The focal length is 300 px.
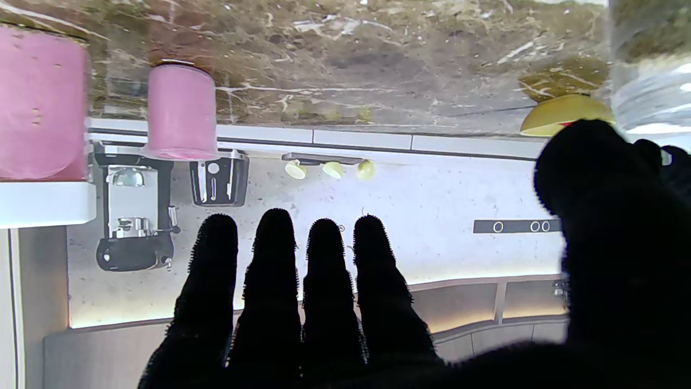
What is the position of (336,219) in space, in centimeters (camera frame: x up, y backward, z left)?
(-5.7, -65.4, -0.1)

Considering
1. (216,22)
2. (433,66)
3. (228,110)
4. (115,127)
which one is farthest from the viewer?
(115,127)

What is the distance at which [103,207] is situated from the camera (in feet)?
1.776

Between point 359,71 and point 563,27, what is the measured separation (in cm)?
16.2

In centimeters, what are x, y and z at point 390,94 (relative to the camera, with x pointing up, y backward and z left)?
(11.9, -35.6, -6.6)

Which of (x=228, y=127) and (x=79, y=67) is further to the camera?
(x=228, y=127)

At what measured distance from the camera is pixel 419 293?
2.377 ft

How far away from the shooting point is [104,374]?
0.535 m

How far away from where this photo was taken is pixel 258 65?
0.872ft

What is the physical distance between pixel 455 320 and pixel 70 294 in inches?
32.93

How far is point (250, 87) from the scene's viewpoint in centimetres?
32.1

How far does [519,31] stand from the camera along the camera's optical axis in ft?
0.709

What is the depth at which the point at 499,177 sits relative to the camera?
29.97 inches

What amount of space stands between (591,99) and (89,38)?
528 mm

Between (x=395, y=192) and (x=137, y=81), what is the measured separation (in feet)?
1.737

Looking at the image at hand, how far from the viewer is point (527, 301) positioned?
2.679 feet

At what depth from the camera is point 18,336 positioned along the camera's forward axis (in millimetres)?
477

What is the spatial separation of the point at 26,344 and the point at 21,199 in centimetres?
49.7

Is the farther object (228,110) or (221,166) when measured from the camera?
(221,166)

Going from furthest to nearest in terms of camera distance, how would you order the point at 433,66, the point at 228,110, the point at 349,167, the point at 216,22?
the point at 349,167 > the point at 228,110 > the point at 433,66 > the point at 216,22

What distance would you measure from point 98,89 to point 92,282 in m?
0.401

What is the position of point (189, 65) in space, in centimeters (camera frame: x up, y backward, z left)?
(11.4, -26.2, 13.0)

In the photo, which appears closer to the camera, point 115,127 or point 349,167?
point 115,127
